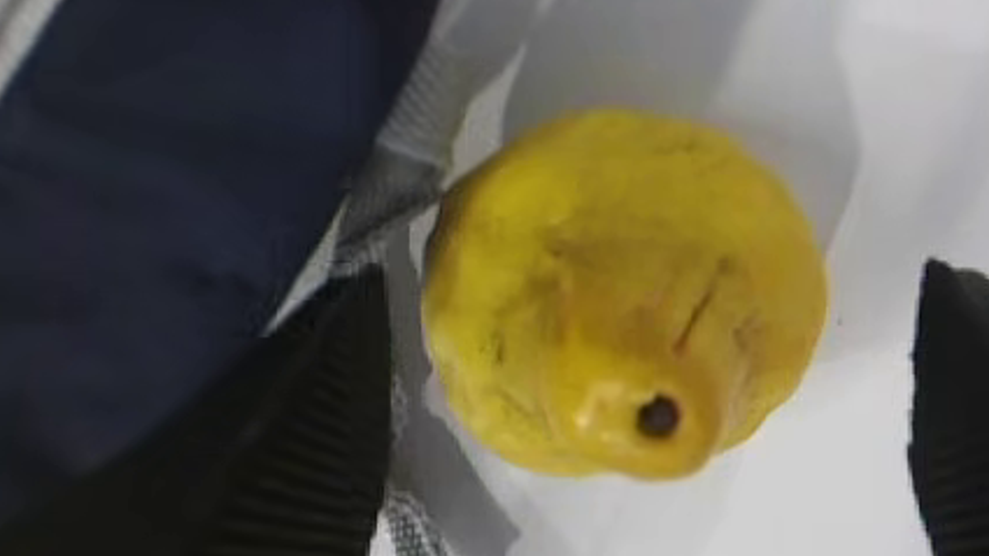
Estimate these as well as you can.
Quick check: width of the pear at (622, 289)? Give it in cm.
about 8.2 cm
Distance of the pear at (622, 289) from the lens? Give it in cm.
about 19.5 cm
